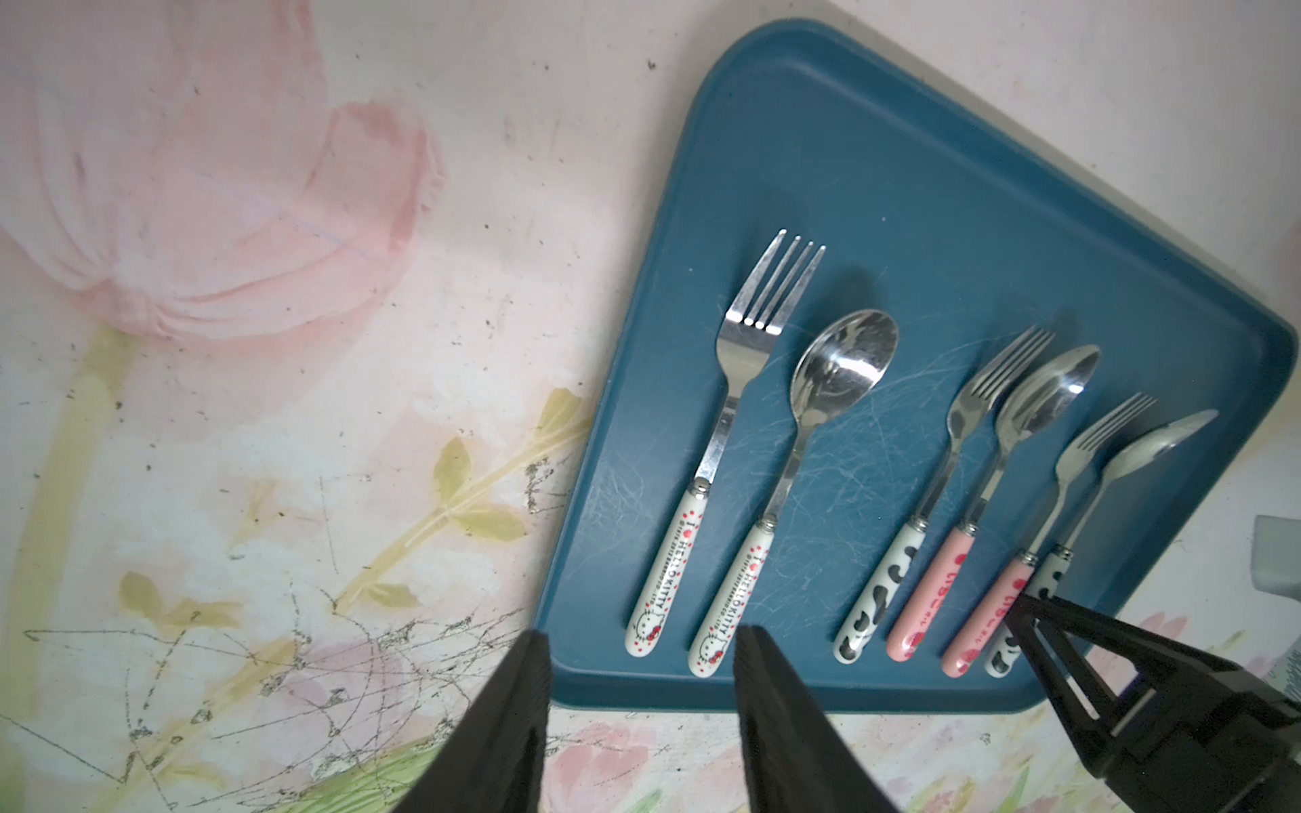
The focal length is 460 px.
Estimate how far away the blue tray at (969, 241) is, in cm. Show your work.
Real span ≈ 27.5 cm
Edge pixels: (693, 709), (1041, 160)
Span in the image = sqrt((1041 - 693)^2 + (709 - 160)^2) = 650 px
Depth = focal length * real span / span in the image = 460 * 27.5 / 650 = 19.5 cm
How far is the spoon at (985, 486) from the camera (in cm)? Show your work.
Real span ≈ 16.8 cm
Edge pixels: (887, 639), (1075, 348)
Span in the image = sqrt((1075 - 887)^2 + (639 - 348)^2) = 346 px
Depth = focal length * real span / span in the image = 460 * 16.8 / 346 = 22.3 cm
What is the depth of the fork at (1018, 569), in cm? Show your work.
Real span ≈ 17.9 cm
Edge pixels: (951, 676), (1126, 399)
Span in the image = sqrt((1126 - 951)^2 + (676 - 399)^2) = 328 px
Depth = focal length * real span / span in the image = 460 * 17.9 / 328 = 25.1 cm
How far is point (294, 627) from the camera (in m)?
0.179
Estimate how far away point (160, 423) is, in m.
0.144
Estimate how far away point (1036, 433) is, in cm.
23.2
